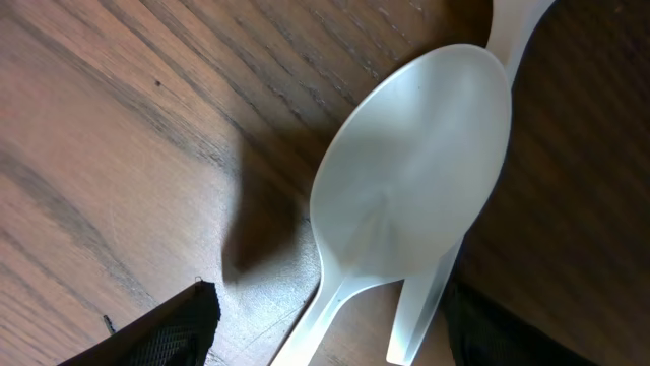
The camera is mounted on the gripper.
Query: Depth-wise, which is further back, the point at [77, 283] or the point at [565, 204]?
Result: point at [77, 283]
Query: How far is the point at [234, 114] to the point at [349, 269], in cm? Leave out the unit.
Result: 5
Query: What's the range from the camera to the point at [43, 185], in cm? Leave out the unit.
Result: 10
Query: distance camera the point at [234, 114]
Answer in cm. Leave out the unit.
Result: 9
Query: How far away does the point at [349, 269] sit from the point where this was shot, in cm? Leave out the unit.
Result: 9
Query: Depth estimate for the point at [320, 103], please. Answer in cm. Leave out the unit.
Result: 8
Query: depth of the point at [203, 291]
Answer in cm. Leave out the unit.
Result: 9
